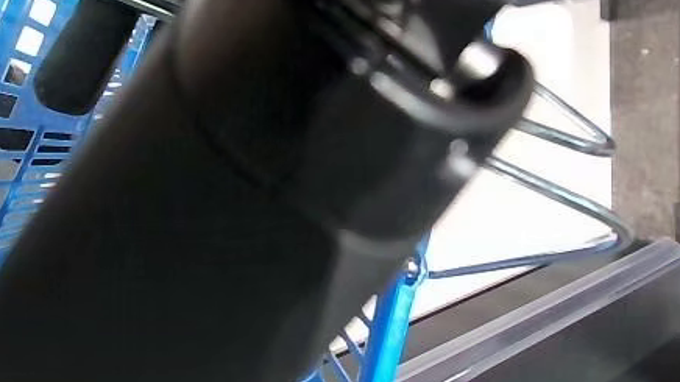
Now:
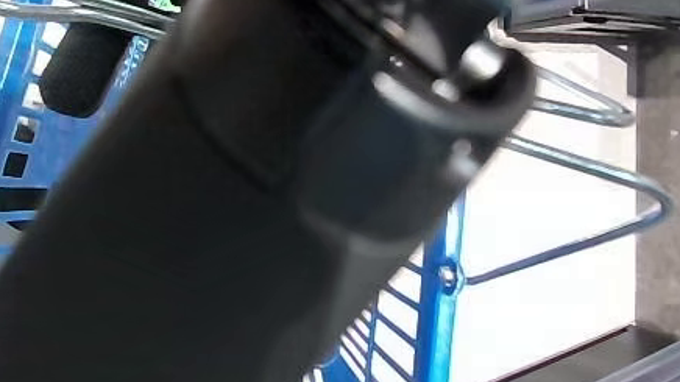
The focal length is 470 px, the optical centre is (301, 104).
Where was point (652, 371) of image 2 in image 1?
[626, 271]
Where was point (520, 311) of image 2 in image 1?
[502, 226]
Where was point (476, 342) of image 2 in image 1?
[462, 255]
